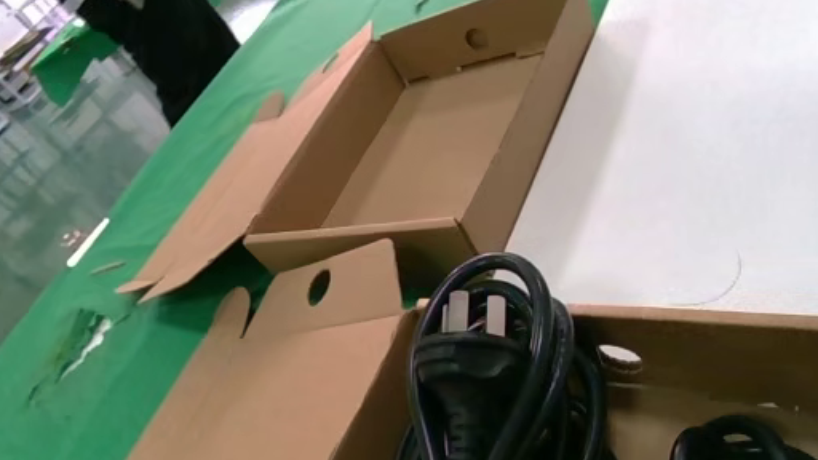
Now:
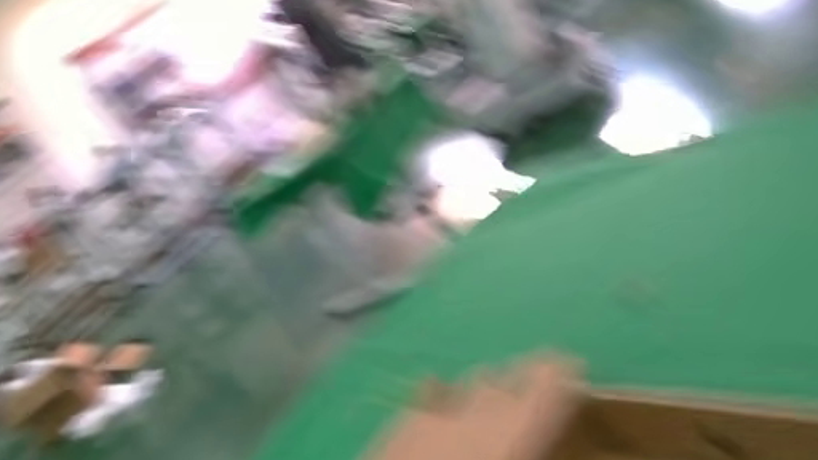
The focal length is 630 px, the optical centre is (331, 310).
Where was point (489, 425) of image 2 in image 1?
[313, 92]
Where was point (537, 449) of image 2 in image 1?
[349, 79]
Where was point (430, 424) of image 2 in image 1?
[266, 127]
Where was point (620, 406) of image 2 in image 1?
[402, 37]
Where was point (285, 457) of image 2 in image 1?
[144, 196]
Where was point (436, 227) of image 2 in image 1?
hidden
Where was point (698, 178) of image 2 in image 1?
out of view
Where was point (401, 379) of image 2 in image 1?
[237, 114]
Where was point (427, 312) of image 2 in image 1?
[250, 68]
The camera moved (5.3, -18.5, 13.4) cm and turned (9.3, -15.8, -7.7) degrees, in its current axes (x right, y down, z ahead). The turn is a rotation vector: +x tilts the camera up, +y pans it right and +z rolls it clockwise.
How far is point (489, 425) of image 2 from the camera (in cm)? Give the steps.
Match in image 1: (313, 92)
Lens distortion: small
With the camera's turn undone = (313, 92) rotated by (-9.3, 15.8, 7.7) degrees = (510, 207)
Parallax in y = 207 − 425 = -218 px
Pixels from centre = 207 − 310 = -103 px
Depth = (focal length × move down − pixels from centre × move ahead) / parallax = (630 × (-18.5) − (-103) × 13.4) / (-218) = (-11655 − (-1380.2)) / (-218) = -10274.8 / (-218) = 47.1 cm
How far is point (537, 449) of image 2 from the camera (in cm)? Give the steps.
Match in image 1: (349, 79)
Lens distortion: small
With the camera's turn undone = (349, 79) rotated by (-9.3, 15.8, 7.7) degrees = (549, 197)
Parallax in y = 197 − 449 = -252 px
Pixels from centre = 197 − 310 = -113 px
Depth = (focal length × move down − pixels from centre × move ahead) / parallax = (630 × (-18.5) − (-113) × 13.4) / (-252) = (-11655 − (-1514.2)) / (-252) = -10140.8 / (-252) = 40.2 cm
